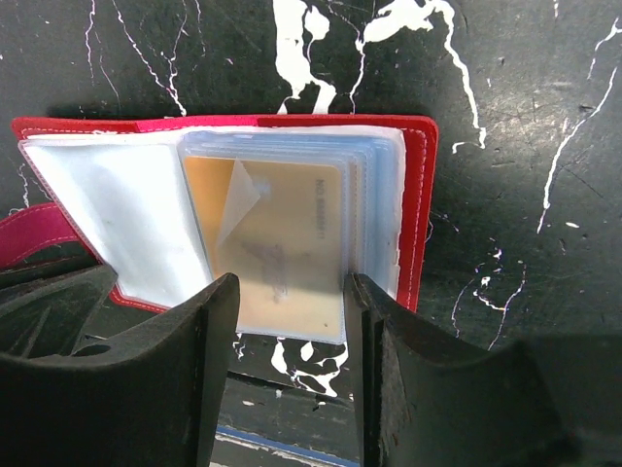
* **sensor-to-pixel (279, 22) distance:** 0.115 m.
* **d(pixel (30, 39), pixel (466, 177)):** 0.161 m.
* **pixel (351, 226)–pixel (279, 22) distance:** 0.068 m.
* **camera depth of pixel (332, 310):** 0.161 m.
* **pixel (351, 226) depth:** 0.134 m.
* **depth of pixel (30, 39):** 0.135 m.
